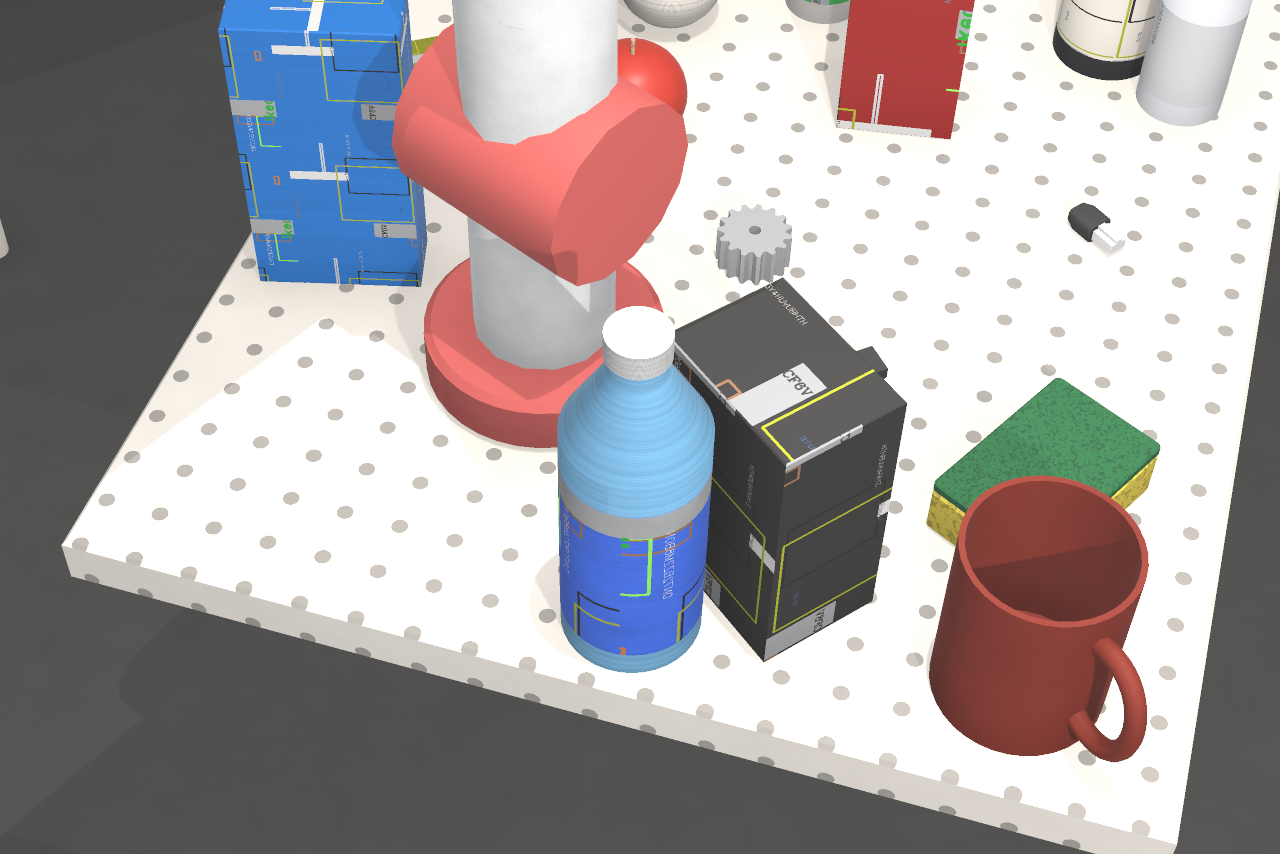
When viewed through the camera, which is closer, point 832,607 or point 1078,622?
point 1078,622

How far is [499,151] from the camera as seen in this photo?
967 mm

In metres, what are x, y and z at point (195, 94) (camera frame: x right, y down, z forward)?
(-0.508, -0.380, 2.411)

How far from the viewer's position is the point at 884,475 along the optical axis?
37.47 inches

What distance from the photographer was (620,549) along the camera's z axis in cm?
92.9

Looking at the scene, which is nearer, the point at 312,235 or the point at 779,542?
the point at 779,542

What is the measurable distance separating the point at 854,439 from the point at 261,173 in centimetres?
37.3

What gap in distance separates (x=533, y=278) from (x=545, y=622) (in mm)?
167

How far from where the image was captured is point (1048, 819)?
0.968 metres

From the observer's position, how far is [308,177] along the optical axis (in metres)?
1.103

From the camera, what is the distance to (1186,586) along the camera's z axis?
1042 mm

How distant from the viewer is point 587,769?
1.847 metres

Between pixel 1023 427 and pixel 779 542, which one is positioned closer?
pixel 779 542

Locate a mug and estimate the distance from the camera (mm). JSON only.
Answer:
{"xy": [1033, 661], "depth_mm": 920}

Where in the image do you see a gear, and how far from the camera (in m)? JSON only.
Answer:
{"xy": [753, 244], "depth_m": 1.160}

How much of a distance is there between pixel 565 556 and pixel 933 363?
0.273 metres

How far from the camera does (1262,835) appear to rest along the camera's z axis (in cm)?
181.7

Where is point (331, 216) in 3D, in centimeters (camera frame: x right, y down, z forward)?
(-16.4, -11.2, 112.5)

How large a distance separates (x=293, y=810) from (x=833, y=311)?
2.839ft
